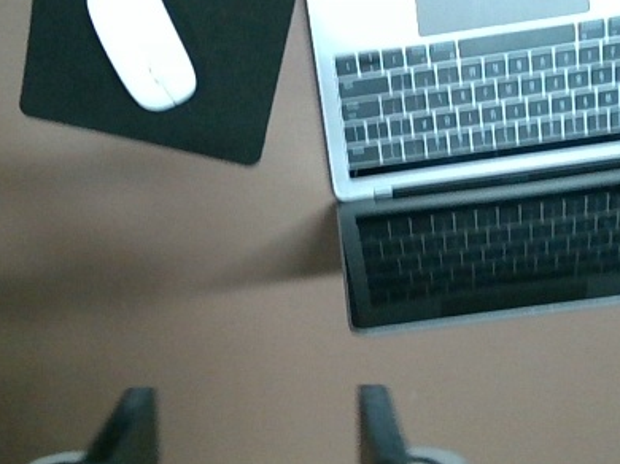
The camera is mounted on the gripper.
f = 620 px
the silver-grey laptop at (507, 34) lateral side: right
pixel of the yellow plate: yellow plate not visible
